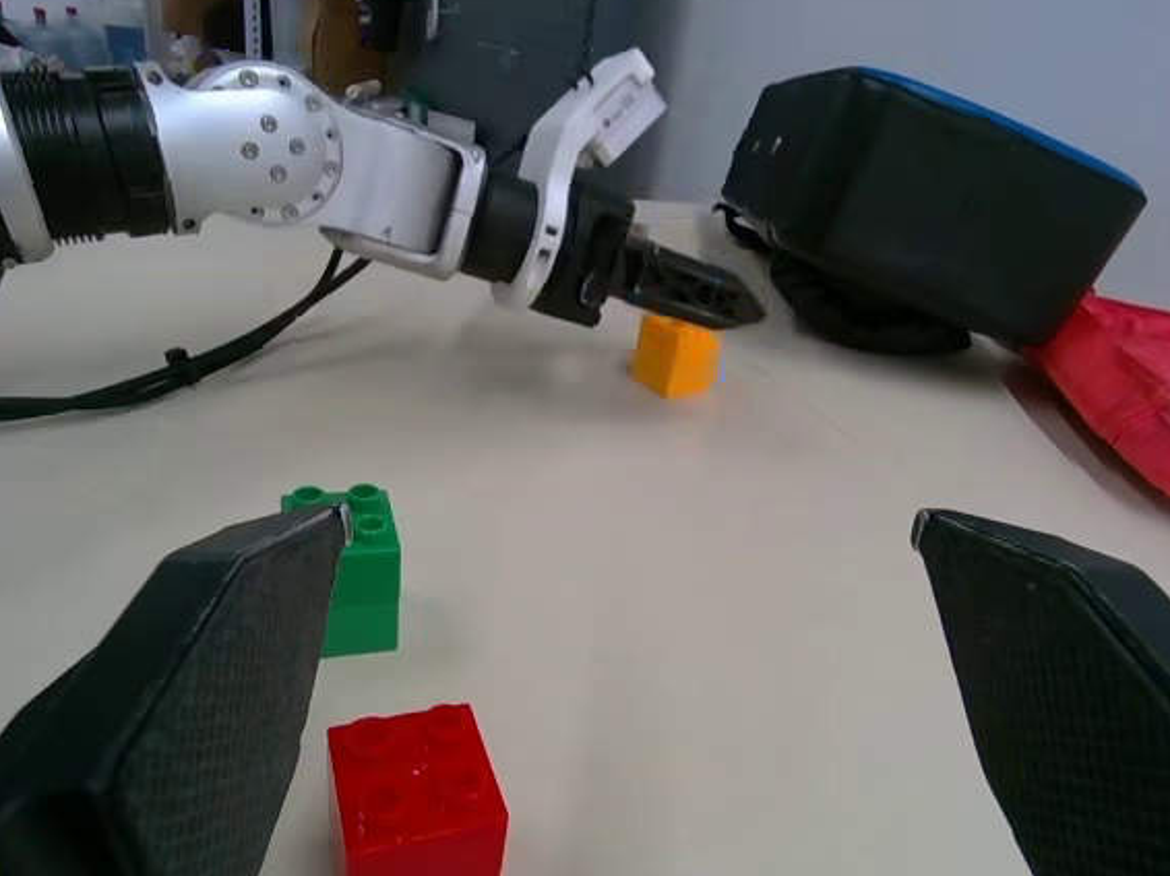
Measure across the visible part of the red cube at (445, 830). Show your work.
Physical size: about 3.2 cm
Opposite edges: (340, 839), (507, 825)
Size in the image = sqrt((507 - 340)^2 + (839 - 825)^2) = 168 px
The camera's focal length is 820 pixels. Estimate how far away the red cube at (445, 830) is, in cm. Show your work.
Distance = focal length * physical size / size in the image = 820 * 3.2 / 168 = 15.6 cm
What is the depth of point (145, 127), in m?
0.284
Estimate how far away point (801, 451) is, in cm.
41.3
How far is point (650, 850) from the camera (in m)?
0.200
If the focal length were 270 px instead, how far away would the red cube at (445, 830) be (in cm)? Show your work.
Distance = focal length * physical size / size in the image = 270 * 3.2 / 168 = 5.1 cm
